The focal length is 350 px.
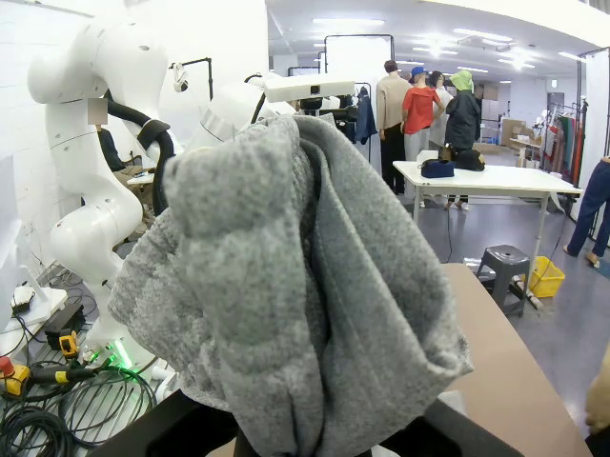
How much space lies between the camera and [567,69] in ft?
11.812

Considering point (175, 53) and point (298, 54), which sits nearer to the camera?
point (175, 53)

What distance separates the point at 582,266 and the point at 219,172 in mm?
3480

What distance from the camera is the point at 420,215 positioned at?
3625mm

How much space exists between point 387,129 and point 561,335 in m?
3.009

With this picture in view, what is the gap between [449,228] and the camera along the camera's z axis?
10.698 feet

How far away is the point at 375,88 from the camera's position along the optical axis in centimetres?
391.3

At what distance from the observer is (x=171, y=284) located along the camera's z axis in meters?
0.078

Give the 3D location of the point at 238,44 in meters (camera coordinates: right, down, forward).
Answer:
(-0.725, -2.133, 3.360)

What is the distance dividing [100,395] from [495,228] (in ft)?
11.766

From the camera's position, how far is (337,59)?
13.045 feet

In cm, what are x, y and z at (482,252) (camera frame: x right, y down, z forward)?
(154.6, 13.7, 271.9)

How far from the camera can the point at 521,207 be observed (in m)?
3.806

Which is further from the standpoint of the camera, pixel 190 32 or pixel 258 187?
pixel 190 32

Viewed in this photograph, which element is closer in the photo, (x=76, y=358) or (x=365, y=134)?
(x=76, y=358)

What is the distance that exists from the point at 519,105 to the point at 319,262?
5.737 meters

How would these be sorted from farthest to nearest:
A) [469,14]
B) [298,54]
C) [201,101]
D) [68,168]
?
[298,54] > [469,14] > [201,101] > [68,168]

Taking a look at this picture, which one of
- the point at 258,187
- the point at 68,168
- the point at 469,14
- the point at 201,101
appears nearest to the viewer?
the point at 258,187

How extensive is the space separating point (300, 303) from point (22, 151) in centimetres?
331.8

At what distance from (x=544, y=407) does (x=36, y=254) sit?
341.4cm

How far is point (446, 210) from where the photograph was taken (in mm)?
3733

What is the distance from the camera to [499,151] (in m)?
4.479

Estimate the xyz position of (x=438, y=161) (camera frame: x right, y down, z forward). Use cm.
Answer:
(72.5, -40.8, 173.4)
